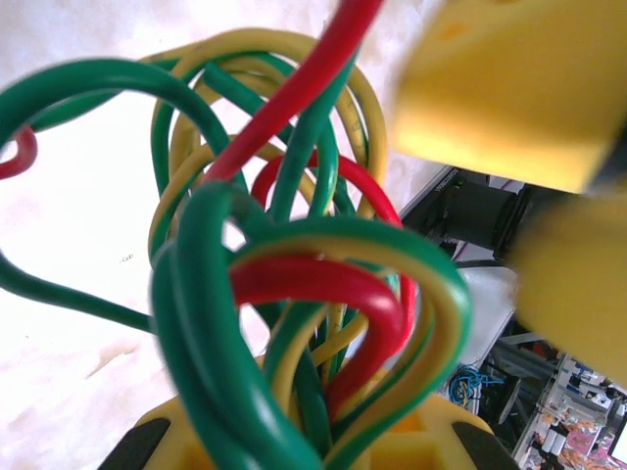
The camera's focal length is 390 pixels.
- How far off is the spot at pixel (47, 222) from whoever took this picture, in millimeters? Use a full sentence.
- Looking through the camera, the spot at pixel (47, 222) is about 154 mm away.
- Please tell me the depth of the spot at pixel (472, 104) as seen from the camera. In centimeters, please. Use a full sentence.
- The z-distance from the camera to the spot at pixel (472, 104) is 6.9 cm.
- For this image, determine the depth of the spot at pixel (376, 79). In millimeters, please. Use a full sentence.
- The spot at pixel (376, 79) has a depth from the camera of 275 mm.
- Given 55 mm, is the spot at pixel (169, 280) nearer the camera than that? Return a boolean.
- true
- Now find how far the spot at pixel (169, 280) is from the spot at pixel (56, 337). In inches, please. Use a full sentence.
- A string stretched from the spot at pixel (56, 337) to the spot at pixel (169, 280) would measure 6.7 in.
